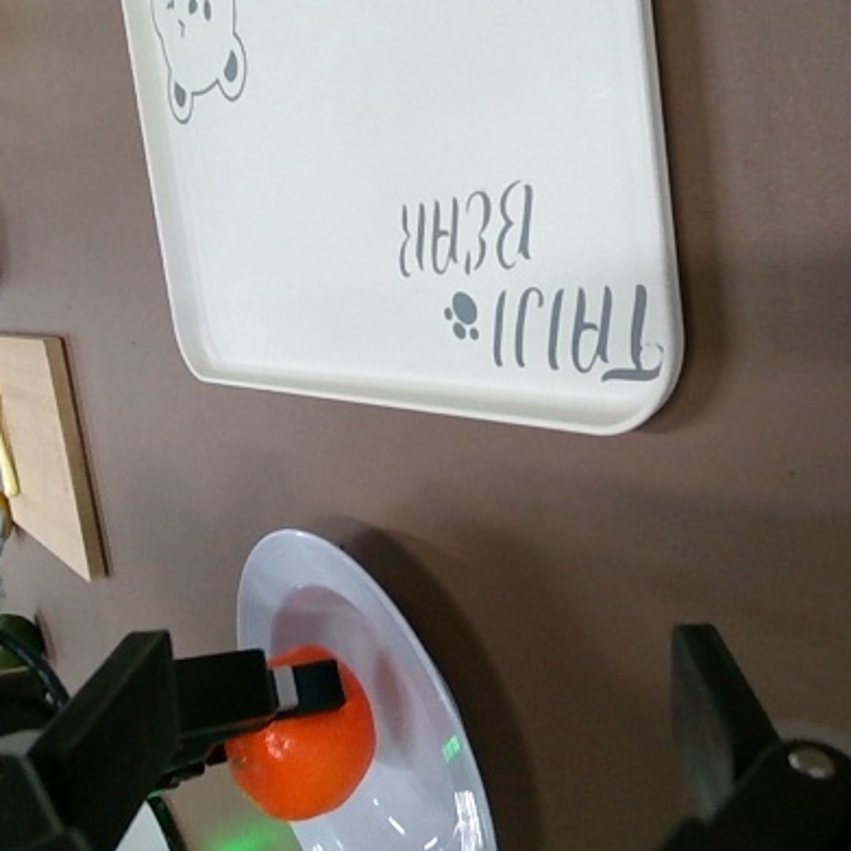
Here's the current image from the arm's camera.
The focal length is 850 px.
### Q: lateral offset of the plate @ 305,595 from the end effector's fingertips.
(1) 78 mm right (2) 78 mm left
(2)

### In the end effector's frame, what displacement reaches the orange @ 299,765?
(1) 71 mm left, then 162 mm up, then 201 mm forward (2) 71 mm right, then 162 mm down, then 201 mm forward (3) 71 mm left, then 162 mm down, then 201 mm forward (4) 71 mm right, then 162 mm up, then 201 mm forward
(3)

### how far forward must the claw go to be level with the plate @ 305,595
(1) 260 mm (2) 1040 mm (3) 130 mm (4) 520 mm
(1)

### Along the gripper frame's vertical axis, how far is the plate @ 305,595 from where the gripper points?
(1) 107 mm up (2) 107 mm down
(2)

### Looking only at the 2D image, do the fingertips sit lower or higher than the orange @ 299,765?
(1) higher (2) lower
(1)

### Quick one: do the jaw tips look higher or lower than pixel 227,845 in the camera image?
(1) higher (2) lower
(1)

